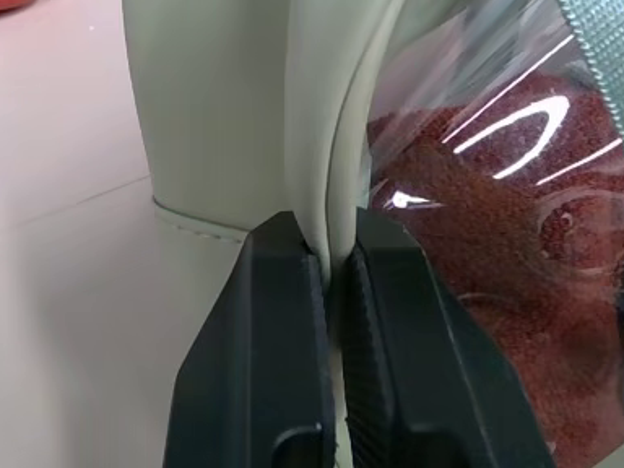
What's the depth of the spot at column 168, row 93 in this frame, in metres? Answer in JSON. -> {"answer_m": 0.114}
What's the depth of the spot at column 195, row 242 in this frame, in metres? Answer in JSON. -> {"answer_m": 0.127}
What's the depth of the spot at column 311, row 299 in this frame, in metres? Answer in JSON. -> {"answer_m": 0.072}
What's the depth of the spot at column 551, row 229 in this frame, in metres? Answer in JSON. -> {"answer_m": 0.140}
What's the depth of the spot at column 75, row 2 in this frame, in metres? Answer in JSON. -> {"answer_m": 0.388}
